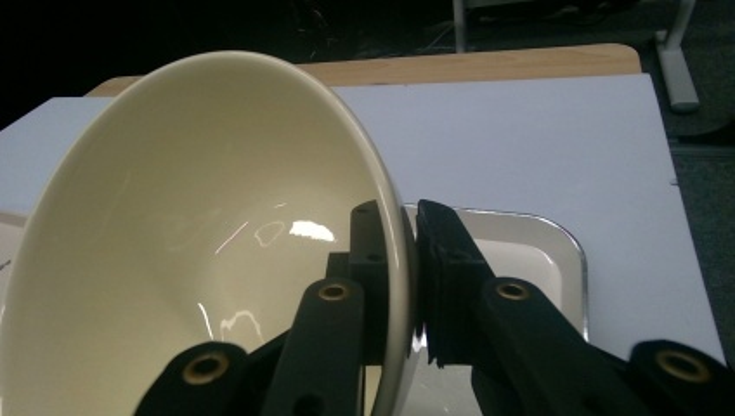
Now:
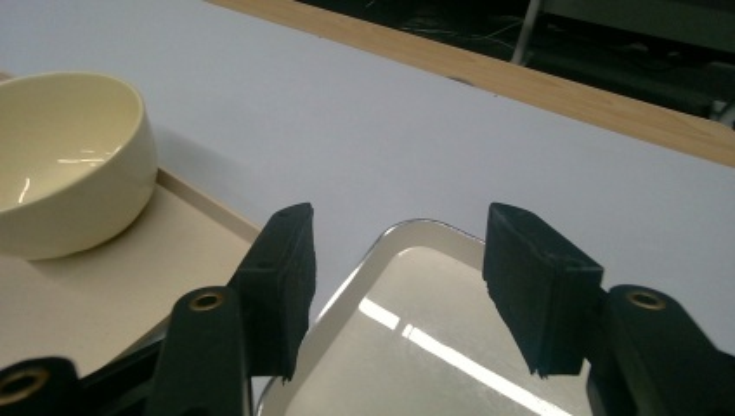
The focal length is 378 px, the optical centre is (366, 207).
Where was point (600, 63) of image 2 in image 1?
[539, 34]
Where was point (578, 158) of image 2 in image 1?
[486, 112]
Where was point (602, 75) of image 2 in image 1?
[544, 44]
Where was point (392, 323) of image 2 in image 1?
hidden
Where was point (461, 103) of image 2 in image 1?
[377, 101]
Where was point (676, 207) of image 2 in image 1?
[580, 122]
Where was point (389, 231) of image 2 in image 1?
hidden
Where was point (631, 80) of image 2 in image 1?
[573, 40]
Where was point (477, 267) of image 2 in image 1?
hidden
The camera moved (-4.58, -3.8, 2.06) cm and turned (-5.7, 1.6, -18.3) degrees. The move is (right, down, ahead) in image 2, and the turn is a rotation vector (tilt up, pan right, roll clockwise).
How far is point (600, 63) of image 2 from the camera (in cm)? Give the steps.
Match in image 1: (539, 34)
Lens distortion: small
Corrected for the turn = (539, 34) rotated by (5.7, -1.6, 18.3) degrees = (586, 55)
Disparity in x = 586 - 600 = -14 px
Pixels from centre = 586 - 366 = 220 px
Depth = (focal length · move right - pixels from centre · move ahead) / disparity = (378 · (-4.58) - 220 · 2.06) / (-14) = (-1731.24 - 453.2) / (-14) = -2184.44 / (-14) = 156.0 cm
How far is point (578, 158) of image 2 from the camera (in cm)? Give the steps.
Match in image 1: (486, 112)
Lens distortion: small
Corrected for the turn = (486, 112) rotated by (5.7, -1.6, 18.3) degrees = (508, 115)
Disparity in x = 508 - 578 = -70 px
Pixels from centre = 508 - 366 = 142 px
Depth = (focal length · move right - pixels from centre · move ahead) / disparity = (378 · (-4.58) - 142 · 2.06) / (-70) = (-1731.24 - 292.52) / (-70) = -2023.76 / (-70) = 28.9 cm
